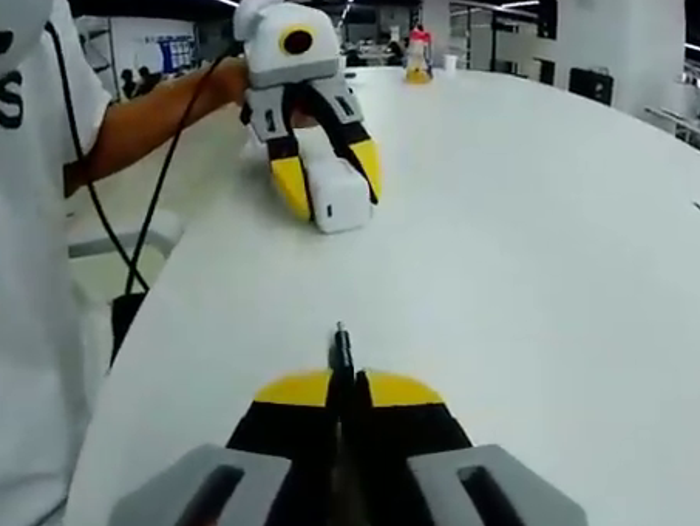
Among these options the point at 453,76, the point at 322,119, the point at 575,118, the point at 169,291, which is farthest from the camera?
the point at 453,76

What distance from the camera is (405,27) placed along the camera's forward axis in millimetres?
5446

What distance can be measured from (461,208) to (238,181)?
0.22 meters

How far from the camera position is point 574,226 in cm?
22.0

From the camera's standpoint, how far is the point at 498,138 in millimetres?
413

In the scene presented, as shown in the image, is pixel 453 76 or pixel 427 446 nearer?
pixel 427 446

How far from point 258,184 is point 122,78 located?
20.141ft

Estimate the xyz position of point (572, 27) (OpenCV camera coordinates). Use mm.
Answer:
(2231, -2239, 1992)

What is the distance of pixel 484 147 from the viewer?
1.232 feet

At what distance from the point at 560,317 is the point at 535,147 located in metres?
0.33

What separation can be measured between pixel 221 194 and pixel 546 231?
288 mm

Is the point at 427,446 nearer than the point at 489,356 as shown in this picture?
Yes

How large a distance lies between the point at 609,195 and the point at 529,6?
23.119 ft

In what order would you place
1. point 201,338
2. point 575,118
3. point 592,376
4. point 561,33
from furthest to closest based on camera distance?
point 561,33
point 575,118
point 201,338
point 592,376

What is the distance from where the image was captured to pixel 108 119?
27.9 centimetres

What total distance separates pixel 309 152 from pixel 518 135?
1.082 feet

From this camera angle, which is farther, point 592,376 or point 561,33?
point 561,33

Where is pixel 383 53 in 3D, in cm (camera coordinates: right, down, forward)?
(67.2, -400.3, 530.9)

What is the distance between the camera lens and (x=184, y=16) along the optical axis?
4713 millimetres

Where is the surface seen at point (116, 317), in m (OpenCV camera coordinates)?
(-0.263, 0.069, 0.298)

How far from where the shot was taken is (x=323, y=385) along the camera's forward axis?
0.332ft

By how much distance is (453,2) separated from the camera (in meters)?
5.11

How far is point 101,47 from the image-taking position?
3.18 meters
